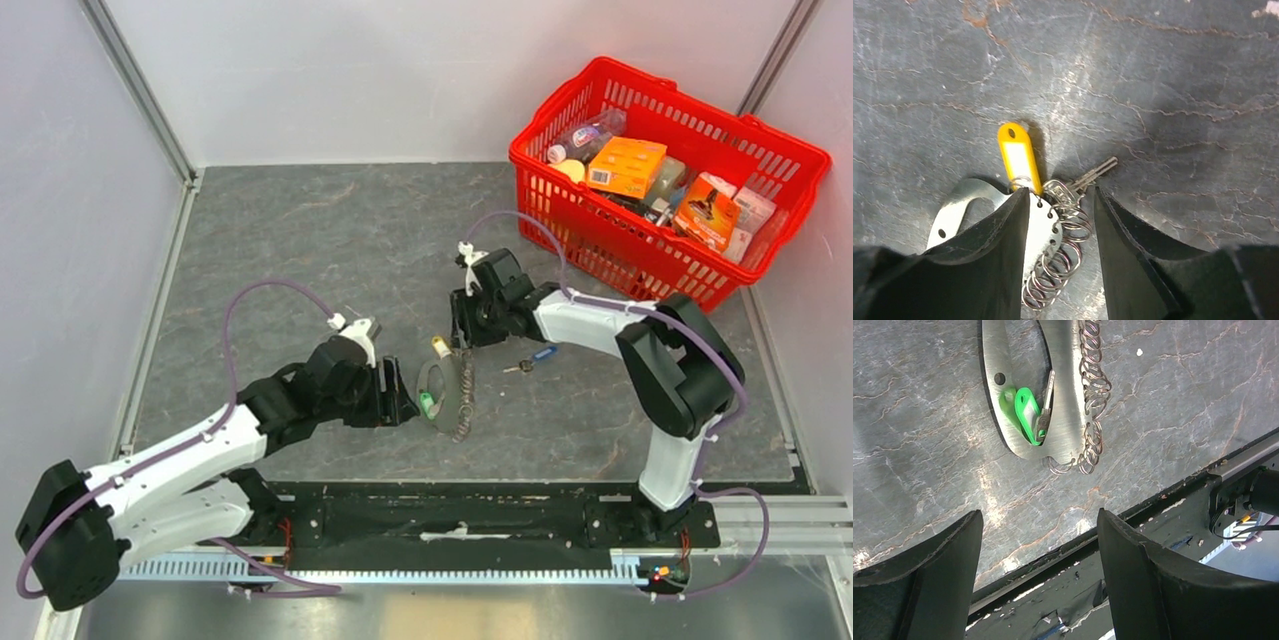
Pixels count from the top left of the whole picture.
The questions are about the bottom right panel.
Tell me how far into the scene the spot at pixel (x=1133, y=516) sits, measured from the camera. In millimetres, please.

About 318 mm from the camera.

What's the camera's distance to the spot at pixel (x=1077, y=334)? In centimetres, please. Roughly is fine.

Roughly 22 cm.

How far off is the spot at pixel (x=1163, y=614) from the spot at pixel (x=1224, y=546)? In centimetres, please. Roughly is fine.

Just about 45 cm.

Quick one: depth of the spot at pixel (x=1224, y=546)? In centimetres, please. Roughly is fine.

Maybe 46 cm.

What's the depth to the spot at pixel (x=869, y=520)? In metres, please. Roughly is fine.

Looks like 0.17 m.

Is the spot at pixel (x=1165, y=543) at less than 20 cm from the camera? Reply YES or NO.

NO

